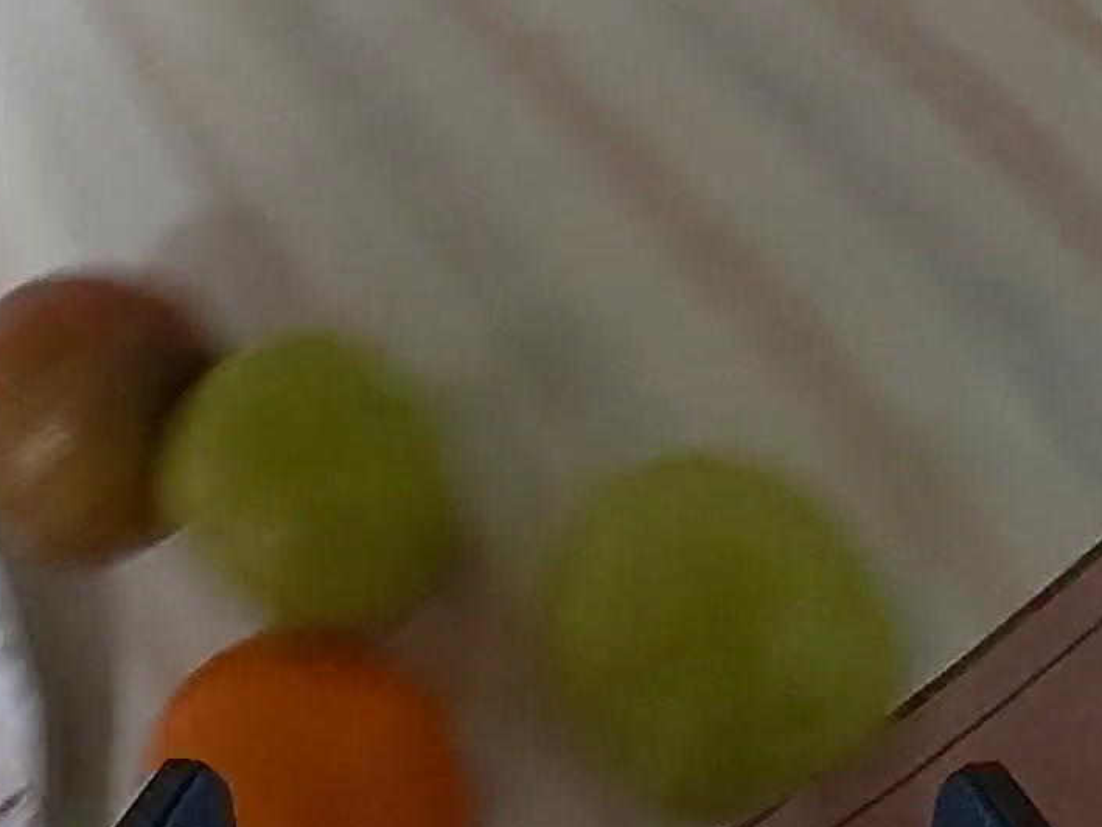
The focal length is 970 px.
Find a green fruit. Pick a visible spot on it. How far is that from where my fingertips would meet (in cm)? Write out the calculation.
Where the fingertips would meet: at (586, 773), depth ~ 12.9 cm
Green fruit: at (720, 628), depth ~ 14.1 cm
Forward = object depth - fingertip depth = 14.1 - 12.9 = 1.2 cm
Right of the fingertips ~ 2.0 cm
Down from the fingertips ~ -1.9 cm
Straight-line distance = sqrt(forward**2 + right**2 + down**2) = sqrt(1.2**2 + 2.0**2 + (-1.9)**2) = 3.0 cm
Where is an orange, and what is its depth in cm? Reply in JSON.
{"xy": [339, 760], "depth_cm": 15.3}
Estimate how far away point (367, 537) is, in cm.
16.1
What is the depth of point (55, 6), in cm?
27.4
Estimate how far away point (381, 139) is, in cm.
22.0
